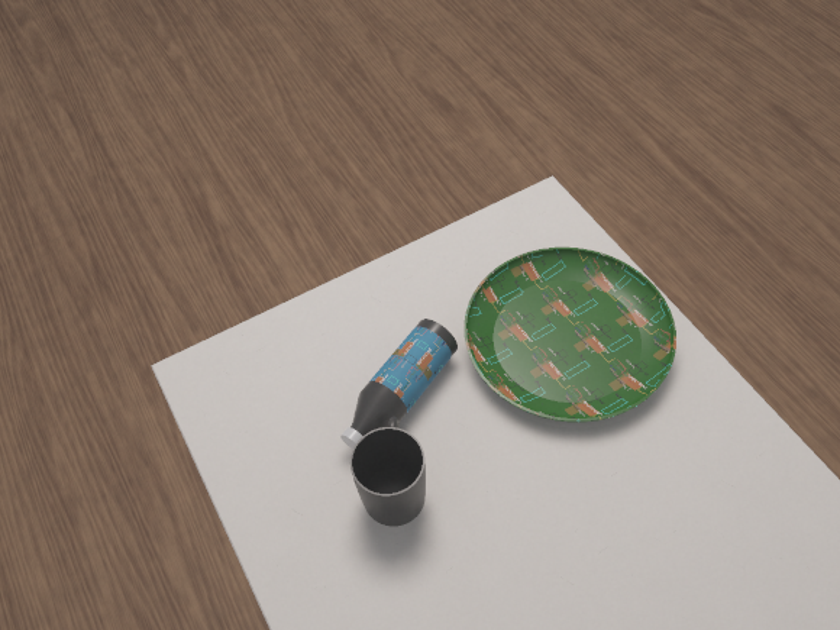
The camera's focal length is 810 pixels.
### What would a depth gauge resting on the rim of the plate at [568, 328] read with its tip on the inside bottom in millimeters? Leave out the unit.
25

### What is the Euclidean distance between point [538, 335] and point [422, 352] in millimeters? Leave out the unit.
176

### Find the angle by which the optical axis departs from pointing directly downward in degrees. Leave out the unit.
35

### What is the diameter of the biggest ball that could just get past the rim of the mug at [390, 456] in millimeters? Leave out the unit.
79

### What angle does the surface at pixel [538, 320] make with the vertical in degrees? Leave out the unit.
90

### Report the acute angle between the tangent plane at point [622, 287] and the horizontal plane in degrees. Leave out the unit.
24

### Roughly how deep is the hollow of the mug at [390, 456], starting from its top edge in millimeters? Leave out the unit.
100

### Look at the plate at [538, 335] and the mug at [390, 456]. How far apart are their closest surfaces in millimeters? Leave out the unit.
131

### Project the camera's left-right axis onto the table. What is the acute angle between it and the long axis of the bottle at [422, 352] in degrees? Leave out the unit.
55

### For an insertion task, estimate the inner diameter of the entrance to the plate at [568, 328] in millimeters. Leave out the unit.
270

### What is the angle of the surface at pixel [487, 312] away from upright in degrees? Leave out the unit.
66

